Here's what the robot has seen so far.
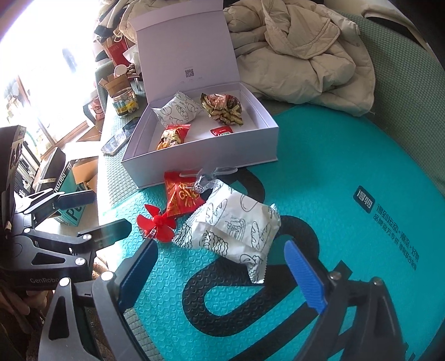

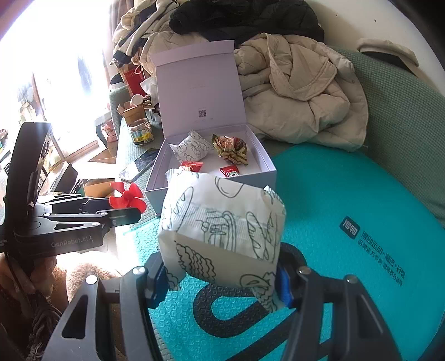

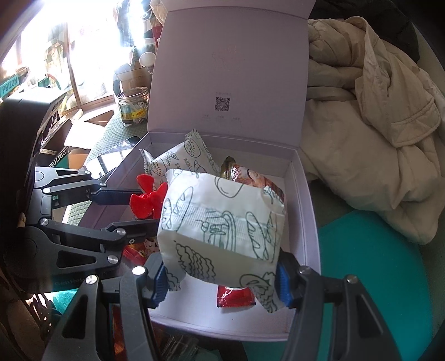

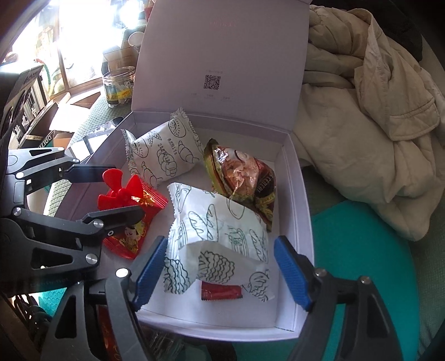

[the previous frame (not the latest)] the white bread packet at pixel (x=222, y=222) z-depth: 8 cm
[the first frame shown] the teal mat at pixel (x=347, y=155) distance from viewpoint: 24 cm
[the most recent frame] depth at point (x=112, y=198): 13 cm
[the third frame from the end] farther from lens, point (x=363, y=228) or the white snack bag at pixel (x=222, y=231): point (x=363, y=228)
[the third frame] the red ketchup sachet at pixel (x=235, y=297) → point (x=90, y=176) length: 19 cm
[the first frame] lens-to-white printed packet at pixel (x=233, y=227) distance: 16 cm
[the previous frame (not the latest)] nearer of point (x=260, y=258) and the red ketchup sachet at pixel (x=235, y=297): point (x=260, y=258)
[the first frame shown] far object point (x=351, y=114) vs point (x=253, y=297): point (x=351, y=114)
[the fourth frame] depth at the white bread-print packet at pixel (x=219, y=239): 10 cm
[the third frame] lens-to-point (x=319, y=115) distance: 22 cm
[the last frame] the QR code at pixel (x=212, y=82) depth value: 18 cm
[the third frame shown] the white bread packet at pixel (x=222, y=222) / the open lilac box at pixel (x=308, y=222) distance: 11 cm
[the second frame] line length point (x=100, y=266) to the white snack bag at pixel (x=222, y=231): 26 cm
